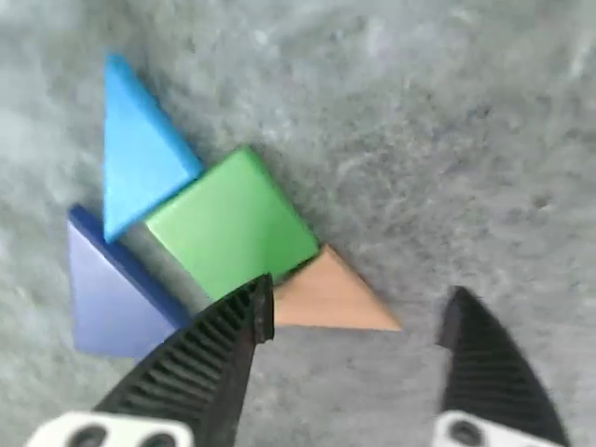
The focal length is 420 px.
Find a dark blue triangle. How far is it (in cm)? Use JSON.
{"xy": [108, 298], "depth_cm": 12.7}
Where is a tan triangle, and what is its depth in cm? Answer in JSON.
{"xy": [326, 300], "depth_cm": 12.7}
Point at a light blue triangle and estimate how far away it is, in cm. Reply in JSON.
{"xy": [135, 148], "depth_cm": 10.9}
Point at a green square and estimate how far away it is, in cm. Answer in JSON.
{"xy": [234, 223], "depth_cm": 11.8}
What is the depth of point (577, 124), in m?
0.114
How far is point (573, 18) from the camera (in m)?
0.104
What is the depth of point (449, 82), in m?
0.111
